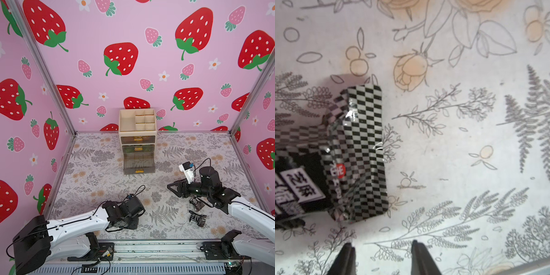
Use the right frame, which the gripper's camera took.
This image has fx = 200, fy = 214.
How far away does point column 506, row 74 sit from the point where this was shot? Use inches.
Point column 506, row 74 sits about 4.5 inches away.
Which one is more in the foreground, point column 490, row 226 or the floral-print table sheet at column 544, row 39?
Should be the floral-print table sheet at column 544, row 39.
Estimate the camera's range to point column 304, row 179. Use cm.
The depth is 7.9 centimeters.
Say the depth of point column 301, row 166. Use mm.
That's 77 millimeters.
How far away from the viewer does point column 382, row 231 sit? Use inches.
Point column 382, row 231 sits about 4.5 inches away.
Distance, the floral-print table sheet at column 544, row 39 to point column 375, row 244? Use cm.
approx 13.7 centimeters
